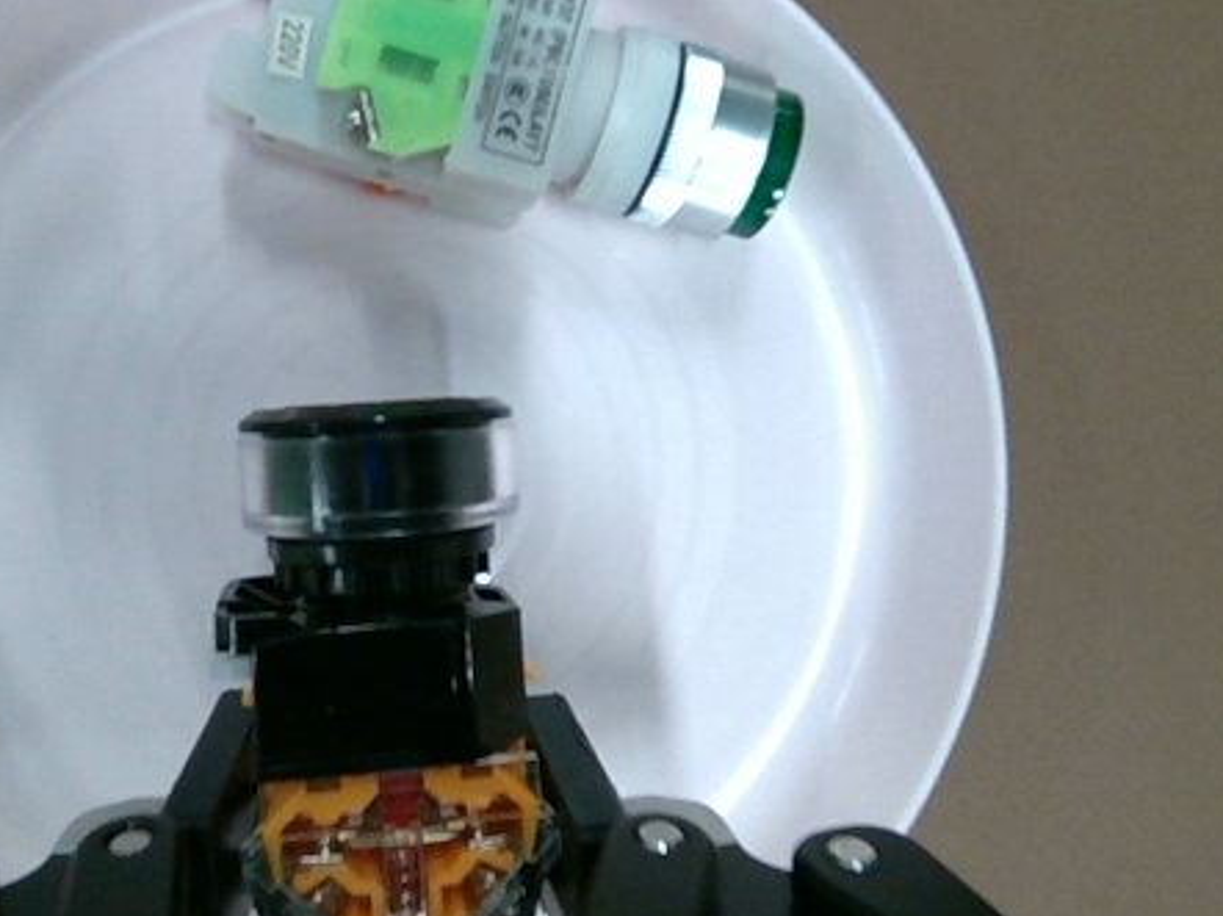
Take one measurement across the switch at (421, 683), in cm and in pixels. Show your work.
True span ≈ 3.2 cm
Opposite edges: (253, 705), (522, 671)
Apparent span = √((522 − 253)² + (705 − 671)²) = 271 px
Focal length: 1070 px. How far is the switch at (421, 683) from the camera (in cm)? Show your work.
Distance = focal length × true span ÷ apparent span = 1070 × 3.2 ÷ 271 = 12.6 cm
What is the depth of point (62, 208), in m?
0.157
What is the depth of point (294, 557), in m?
0.127
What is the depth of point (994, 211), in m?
0.179
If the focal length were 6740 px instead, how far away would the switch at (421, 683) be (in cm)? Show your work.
Distance = focal length × true span ÷ apparent span = 6740 × 3.2 ÷ 271 = 79.6 cm
